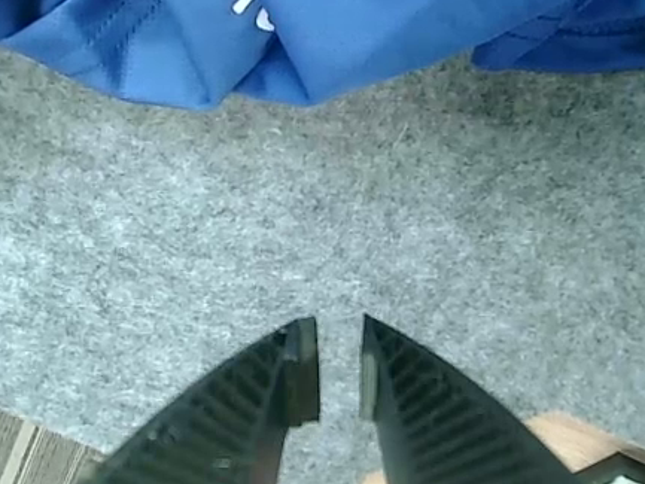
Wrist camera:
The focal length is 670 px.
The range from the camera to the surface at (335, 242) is 20.9 cm.
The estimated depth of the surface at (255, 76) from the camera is 18.3 cm.
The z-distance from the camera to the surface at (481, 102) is 18.9 cm.
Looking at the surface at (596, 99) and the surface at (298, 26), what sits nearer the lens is the surface at (298, 26).
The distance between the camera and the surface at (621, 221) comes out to 19.5 cm.
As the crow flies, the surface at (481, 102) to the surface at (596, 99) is 3.2 cm.
